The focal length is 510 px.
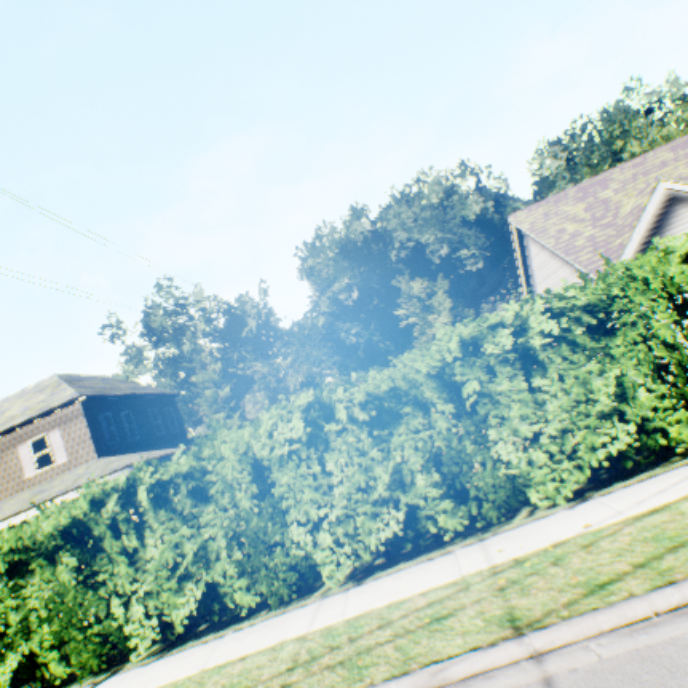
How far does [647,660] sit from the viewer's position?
4.53m

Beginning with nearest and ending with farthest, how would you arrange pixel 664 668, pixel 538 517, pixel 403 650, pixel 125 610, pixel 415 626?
1. pixel 664 668
2. pixel 403 650
3. pixel 415 626
4. pixel 538 517
5. pixel 125 610

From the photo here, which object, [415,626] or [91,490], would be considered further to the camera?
[91,490]

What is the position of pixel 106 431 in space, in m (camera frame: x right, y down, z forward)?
(-12.18, 4.44, 25.22)

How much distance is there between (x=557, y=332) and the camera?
8852 mm

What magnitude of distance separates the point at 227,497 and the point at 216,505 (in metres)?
0.30

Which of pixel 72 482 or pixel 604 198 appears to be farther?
pixel 604 198

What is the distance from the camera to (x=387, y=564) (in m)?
9.33

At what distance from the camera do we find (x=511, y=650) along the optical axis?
5.18 meters

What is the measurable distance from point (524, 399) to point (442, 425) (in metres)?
1.33

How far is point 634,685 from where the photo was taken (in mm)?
4307

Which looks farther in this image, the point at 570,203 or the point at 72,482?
the point at 570,203

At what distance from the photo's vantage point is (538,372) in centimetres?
880

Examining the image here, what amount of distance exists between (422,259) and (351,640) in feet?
193

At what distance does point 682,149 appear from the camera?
2268cm

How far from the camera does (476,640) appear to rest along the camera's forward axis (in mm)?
5530

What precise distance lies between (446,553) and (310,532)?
2423mm

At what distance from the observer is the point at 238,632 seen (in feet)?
27.9

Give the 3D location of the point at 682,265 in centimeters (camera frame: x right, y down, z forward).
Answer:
(531, -128, 865)

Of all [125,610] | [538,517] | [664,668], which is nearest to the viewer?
[664,668]

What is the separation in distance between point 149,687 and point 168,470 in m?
3.18

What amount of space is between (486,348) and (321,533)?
419 centimetres

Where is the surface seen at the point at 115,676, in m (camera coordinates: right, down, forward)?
(-3.94, 5.65, 8.77)
